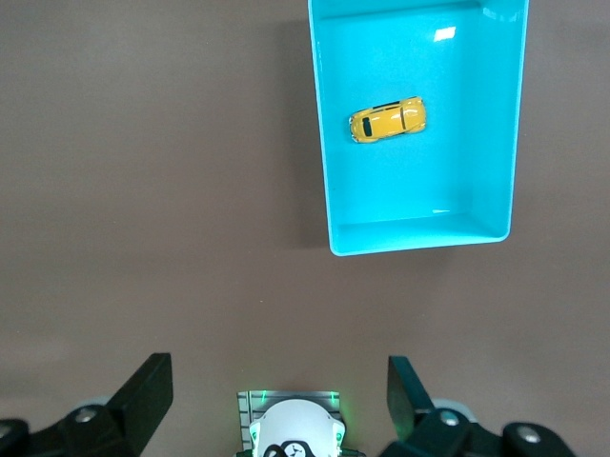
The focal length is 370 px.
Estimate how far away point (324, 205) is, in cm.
58.6
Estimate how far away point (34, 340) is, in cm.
67.9
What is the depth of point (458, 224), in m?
0.546
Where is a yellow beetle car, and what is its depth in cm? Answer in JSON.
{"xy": [391, 119], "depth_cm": 50.6}
